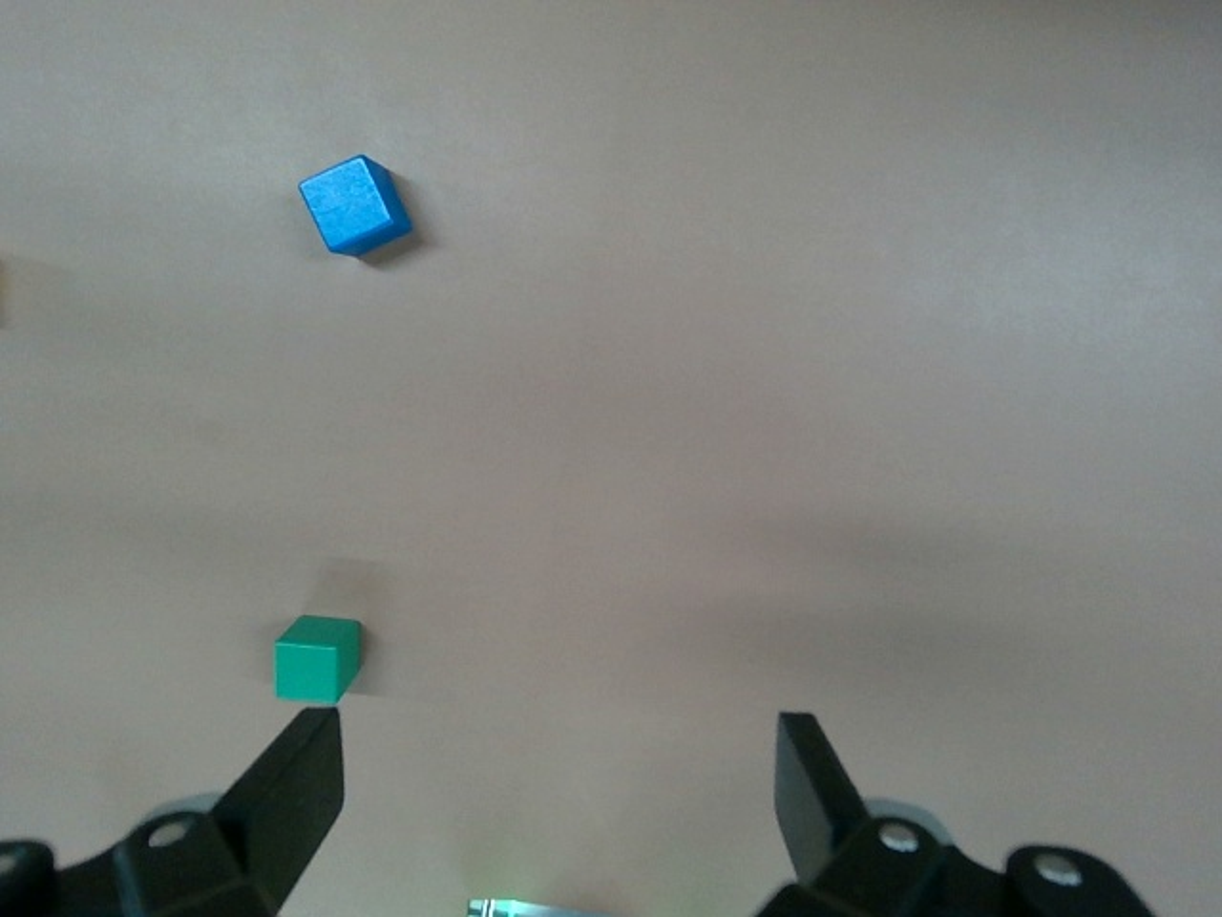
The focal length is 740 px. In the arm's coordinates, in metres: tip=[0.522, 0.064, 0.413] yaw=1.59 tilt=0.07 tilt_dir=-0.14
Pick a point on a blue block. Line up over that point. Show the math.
Blue block: pixel (358, 211)
Spot straight below the gripper: (601, 441)
Error right in the image ≈ -0.158 m
Error up in the image ≈ 0.166 m
Image right, in the arm's axes = (cos(yaw), sin(yaw)) = (cos(1.59), sin(1.59)) = (-0.019, 1.000)
Image up, in the arm's axes = (-sin(yaw), cos(yaw)) = (-1.000, -0.019)
Move = error right × image right + error up × image up = -0.158 × (-0.019, 1.000) + 0.166 × (-1.000, -0.019) = (-0.163, -0.161) m
New position = tip + move = (0.522, 0.064) + (-0.163, -0.161) = (0.359, -0.097) m
Length of the move = √((-0.163)² + (-0.161)²) = 0.229 m
Lined up before moving (within 0.02 m)? 0.229 ≥ 0.02, so no
